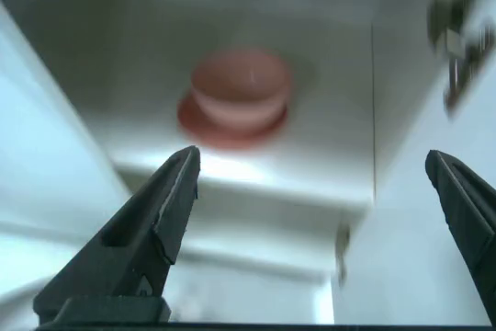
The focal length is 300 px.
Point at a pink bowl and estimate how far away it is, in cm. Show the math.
Position in the image: (242, 77)
Edge pixels: (192, 90), (289, 90)
Apparent size = 289 − 192 = 97 px
Actual size ≈ 14.2 cm
Distance from the camera = focal length × actual size ÷ apparent size = 300 × 14.2 ÷ 97 = 43.9 cm
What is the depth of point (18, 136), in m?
0.384
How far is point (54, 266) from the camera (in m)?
0.711
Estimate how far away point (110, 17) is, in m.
0.596
